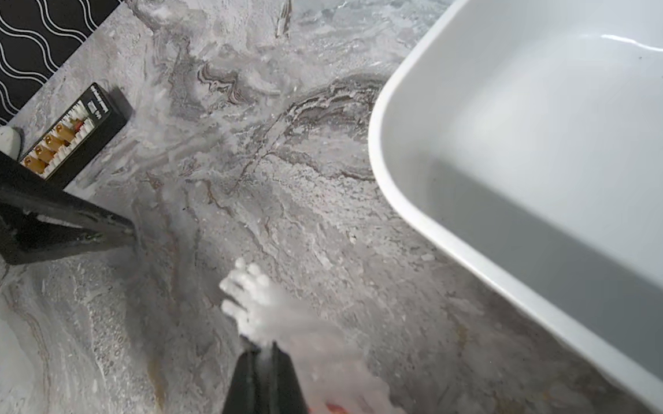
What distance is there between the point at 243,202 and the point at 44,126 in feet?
1.033

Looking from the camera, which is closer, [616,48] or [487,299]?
[487,299]

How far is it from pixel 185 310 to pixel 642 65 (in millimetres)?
274

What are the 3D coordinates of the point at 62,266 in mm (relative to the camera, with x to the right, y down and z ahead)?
(-218, 45, 292)

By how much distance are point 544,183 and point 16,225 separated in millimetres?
252

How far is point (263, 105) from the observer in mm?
290

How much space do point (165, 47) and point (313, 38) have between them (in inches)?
7.07

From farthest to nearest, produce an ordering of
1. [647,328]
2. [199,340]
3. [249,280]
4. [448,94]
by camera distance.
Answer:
[199,340] > [448,94] > [647,328] > [249,280]

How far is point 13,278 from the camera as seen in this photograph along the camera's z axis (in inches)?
12.06

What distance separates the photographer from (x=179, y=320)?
0.238m

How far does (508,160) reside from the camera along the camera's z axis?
0.212m

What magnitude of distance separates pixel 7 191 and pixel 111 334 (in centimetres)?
12.8

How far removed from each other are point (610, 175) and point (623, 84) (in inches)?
1.89

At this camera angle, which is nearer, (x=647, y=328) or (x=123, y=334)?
(x=647, y=328)

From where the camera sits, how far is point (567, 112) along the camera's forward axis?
21.1 cm

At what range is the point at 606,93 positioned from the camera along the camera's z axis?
0.209m

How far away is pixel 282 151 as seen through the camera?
0.870 feet

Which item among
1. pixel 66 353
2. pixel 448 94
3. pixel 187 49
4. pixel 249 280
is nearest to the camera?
pixel 249 280

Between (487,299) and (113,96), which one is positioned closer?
(487,299)

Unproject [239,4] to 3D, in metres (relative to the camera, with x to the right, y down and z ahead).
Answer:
(-0.092, -0.188, 0.358)

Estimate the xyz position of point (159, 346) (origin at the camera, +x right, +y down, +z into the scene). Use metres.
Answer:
(-0.107, 0.079, 0.235)

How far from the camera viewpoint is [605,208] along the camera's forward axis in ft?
0.626

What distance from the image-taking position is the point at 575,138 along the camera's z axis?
20.5cm
